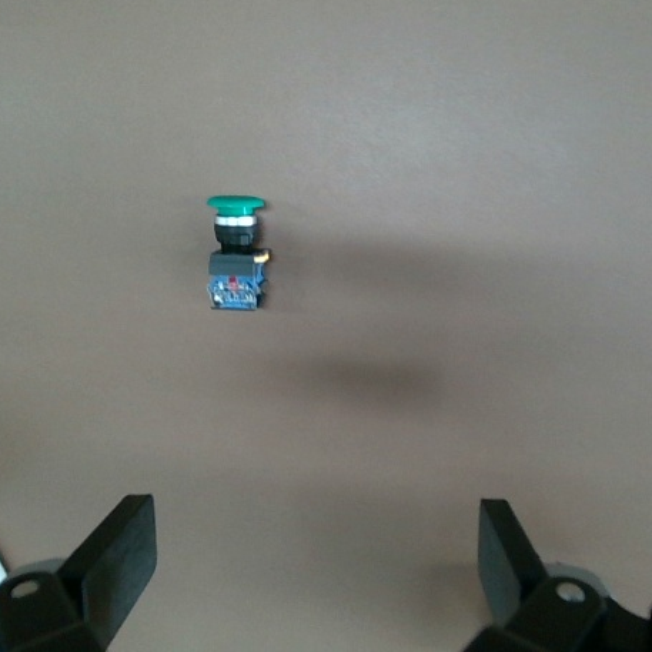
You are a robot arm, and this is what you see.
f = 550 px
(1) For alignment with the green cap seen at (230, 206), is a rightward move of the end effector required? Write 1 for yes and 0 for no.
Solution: 0
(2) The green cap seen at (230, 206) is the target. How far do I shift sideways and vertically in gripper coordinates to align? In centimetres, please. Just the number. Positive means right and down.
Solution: (-7.4, -10.6)
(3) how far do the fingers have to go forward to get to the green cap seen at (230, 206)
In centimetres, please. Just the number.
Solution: 22.2
